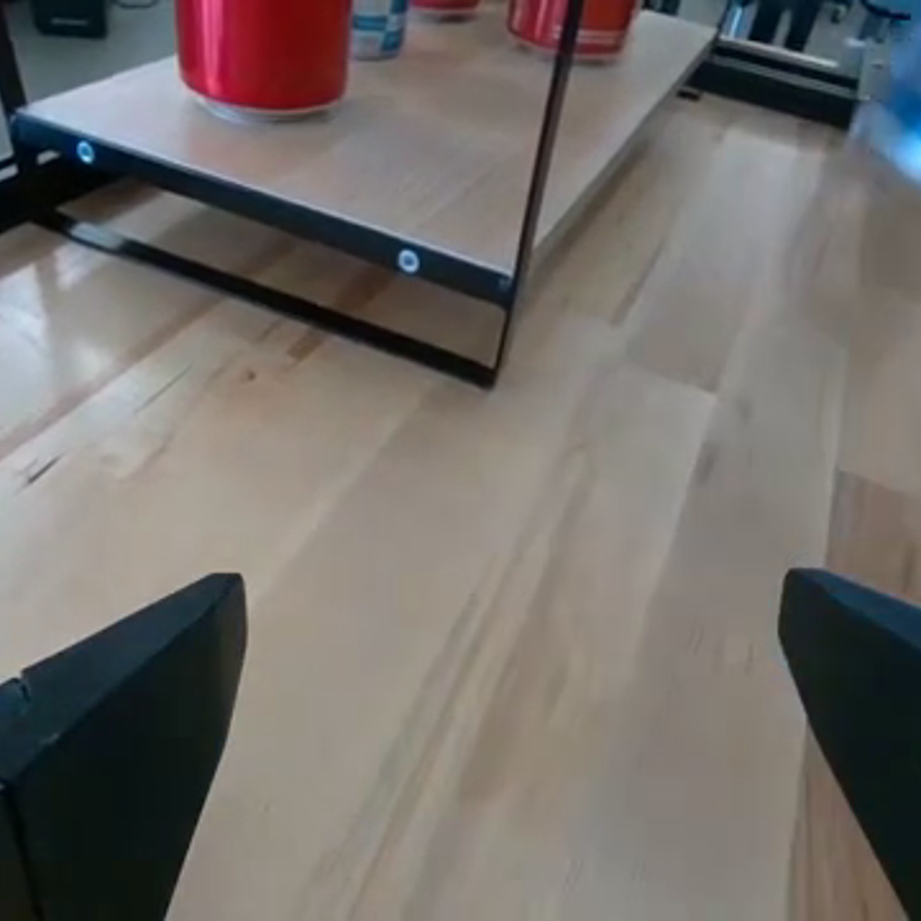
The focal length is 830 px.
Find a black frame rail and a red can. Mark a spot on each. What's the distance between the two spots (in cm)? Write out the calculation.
Black frame rail: at (39, 136), depth ≈ 30.1 cm
Red can: at (262, 47), depth ≈ 29.9 cm
Gap in the image plane ≈ 8.8 cm
Depth gap = 30.1 − 29.9 = 0.2 cm
Total distance = √(gap in the image plane² + depth gap²) = √(8.8² + 0.2²) = 8.8 cm
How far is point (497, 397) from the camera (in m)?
0.285
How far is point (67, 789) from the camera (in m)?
0.066
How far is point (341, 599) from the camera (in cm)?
21.2
